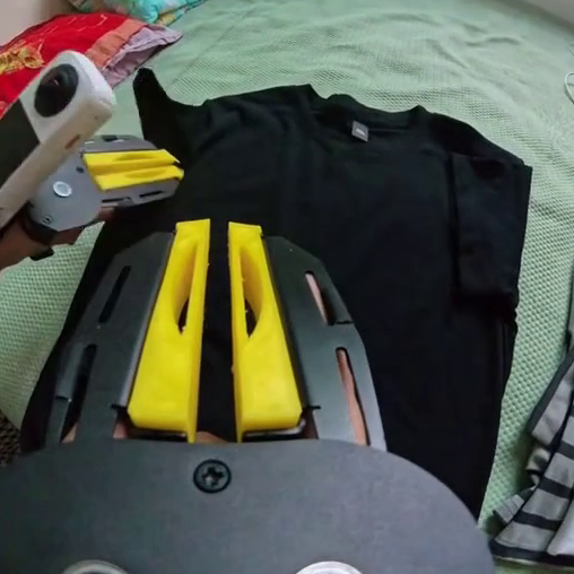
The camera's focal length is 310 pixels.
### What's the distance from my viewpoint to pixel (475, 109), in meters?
Roughly 0.380 meters.

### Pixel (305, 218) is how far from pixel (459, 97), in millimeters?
They're about 334 millimeters apart.

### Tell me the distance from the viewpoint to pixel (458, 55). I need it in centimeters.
Roughly 44.9 centimeters.

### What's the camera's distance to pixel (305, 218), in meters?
0.307 meters from the camera.

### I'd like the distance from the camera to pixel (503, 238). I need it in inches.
Depth: 11.3 inches.

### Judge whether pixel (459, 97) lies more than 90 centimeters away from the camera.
no

